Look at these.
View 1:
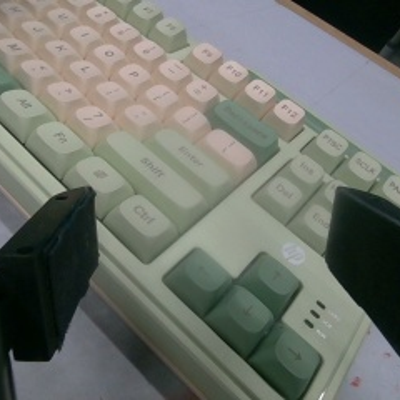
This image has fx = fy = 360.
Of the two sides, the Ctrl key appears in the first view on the left.
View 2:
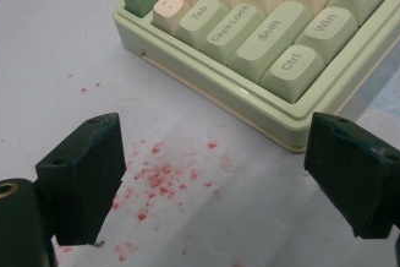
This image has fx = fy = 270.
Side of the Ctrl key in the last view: right.
